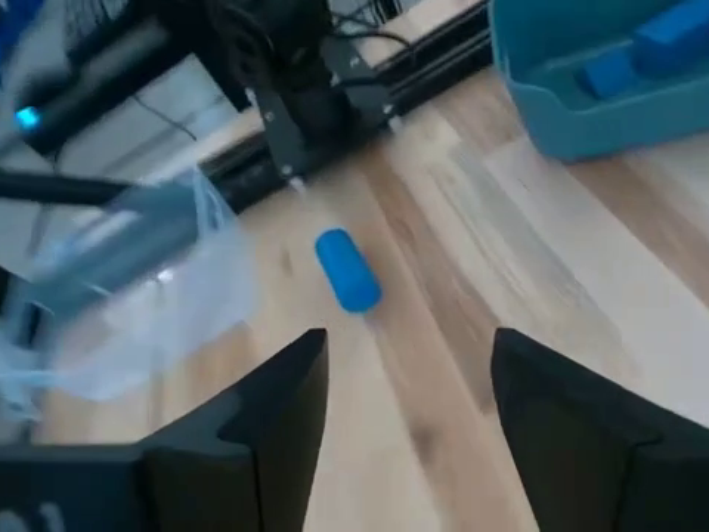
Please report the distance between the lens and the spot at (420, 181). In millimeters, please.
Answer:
The depth is 396 mm.
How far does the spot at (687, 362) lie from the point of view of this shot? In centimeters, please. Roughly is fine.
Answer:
23 cm.
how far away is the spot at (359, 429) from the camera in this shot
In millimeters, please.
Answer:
It's roughly 293 mm from the lens.
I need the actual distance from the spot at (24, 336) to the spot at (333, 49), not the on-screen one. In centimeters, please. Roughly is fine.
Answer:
roughly 41 cm
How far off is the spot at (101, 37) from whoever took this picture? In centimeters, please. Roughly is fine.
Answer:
About 78 cm from the camera.
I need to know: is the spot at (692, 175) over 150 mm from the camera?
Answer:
yep
